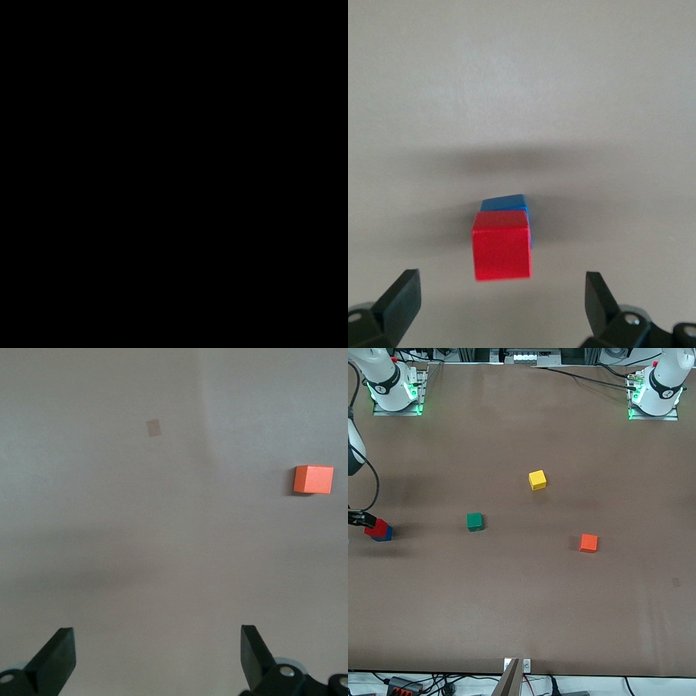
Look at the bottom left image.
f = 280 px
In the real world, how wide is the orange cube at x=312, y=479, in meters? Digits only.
0.066
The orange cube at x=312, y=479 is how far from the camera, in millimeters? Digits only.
501
